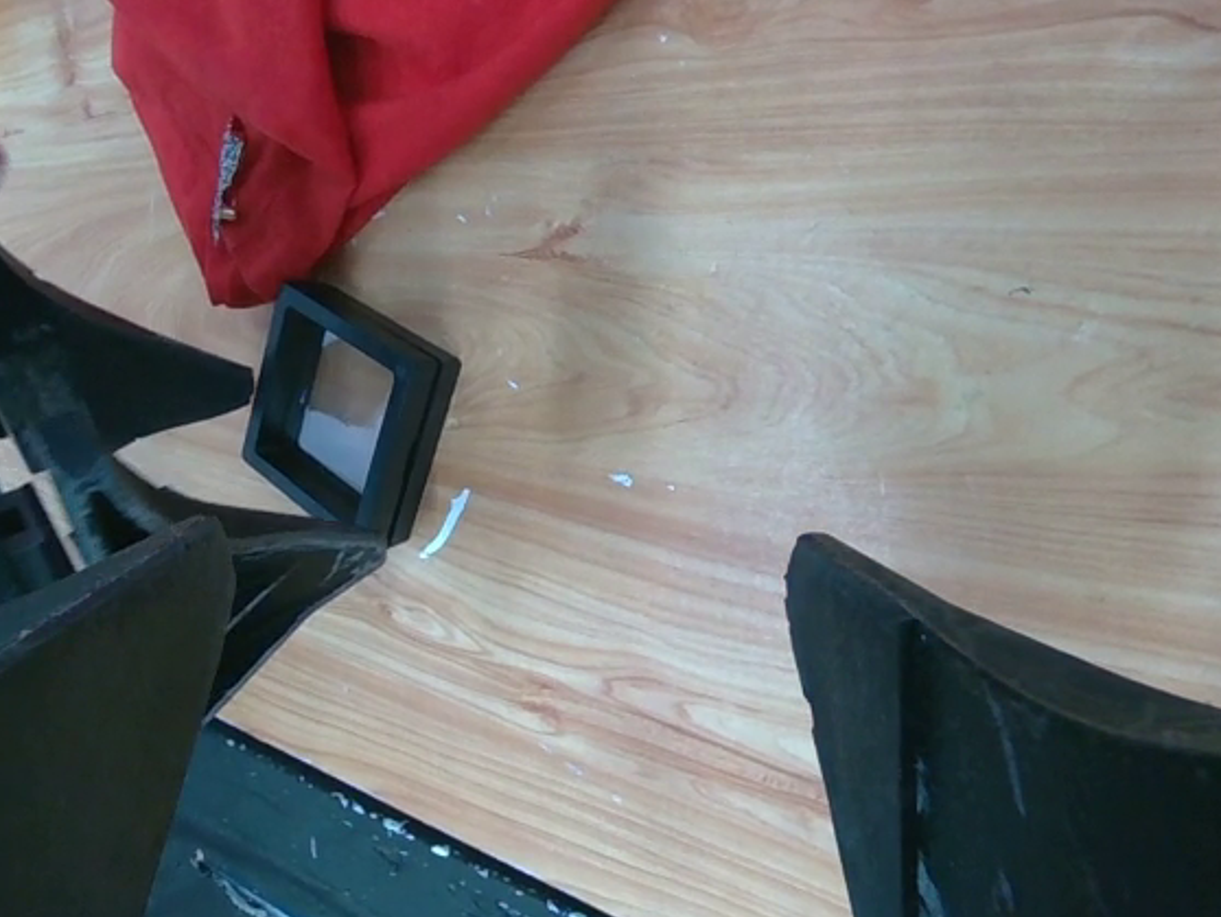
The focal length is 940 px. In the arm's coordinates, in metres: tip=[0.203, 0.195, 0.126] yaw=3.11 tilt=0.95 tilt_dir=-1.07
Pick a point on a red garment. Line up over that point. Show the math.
Red garment: at (329, 29)
Going straight down, the gripper lands at: (780, 459)
Error right in the image ≈ -0.144 m
Error up in the image ≈ 0.129 m
Image right, in the arm's axes = (cos(yaw), sin(yaw)) = (cos(3.11), sin(3.11)) = (-1.000, 0.032)
Image up, in the arm's axes = (-sin(yaw), cos(yaw)) = (-0.032, -1.000)
Move = error right × image right + error up × image up = -0.144 × (-1.000, 0.032) + 0.129 × (-0.032, -1.000) = (0.140, -0.134) m
New position = tip + move = (0.203, 0.195) + (0.140, -0.134) = (0.343, 0.061) m
Length of the move = √(0.140² + (-0.134)²) = 0.194 m
Already lined up (within 0.02 m)? 0.194 ≥ 0.02, so no
